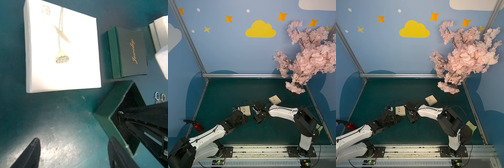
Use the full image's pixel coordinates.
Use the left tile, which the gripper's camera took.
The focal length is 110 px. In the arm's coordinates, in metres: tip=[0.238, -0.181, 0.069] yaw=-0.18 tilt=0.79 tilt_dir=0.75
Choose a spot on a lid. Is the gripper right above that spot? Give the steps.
Lid: pixel (131, 53)
Where the gripper would land: (51, 120)
Offset right in the image ~ 0.135 m
Offset up in the image ~ 0.095 m
Image right, in the arm's axes = (cos(yaw), sin(yaw)) = (cos(-0.18), sin(-0.18)) = (0.984, -0.179)
Image up, in the arm's axes = (-sin(yaw), cos(yaw)) = (0.179, 0.984)
Move = offset right * image right + offset up * image up = 0.135 * (0.984, -0.179) + 0.095 * (0.179, 0.984) = (0.150, 0.069) m
New position = tip + move = (0.238, -0.181) + (0.150, 0.069) = (0.388, -0.112) m
Distance to move = sqrt(0.150**2 + 0.069**2) = 0.165 m
Lined up (within 0.02 m)? 0.165 >= 0.02, so no
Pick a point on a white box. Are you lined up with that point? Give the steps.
White box: pixel (63, 44)
Where the gripper would land: (51, 120)
Offset right in the image ~ -0.002 m
Offset up in the image ~ 0.081 m
Image right, in the arm's axes = (cos(yaw), sin(yaw)) = (cos(-0.18), sin(-0.18)) = (0.984, -0.179)
Image up, in the arm's axes = (-sin(yaw), cos(yaw)) = (0.179, 0.984)
Move = offset right * image right + offset up * image up = -0.002 * (0.984, -0.179) + 0.081 * (0.179, 0.984) = (0.013, 0.080) m
New position = tip + move = (0.238, -0.181) + (0.013, 0.080) = (0.251, -0.101) m
Distance to move = sqrt(0.013**2 + 0.080**2) = 0.081 m
Lined up (within 0.02 m)? 0.081 >= 0.02, so no
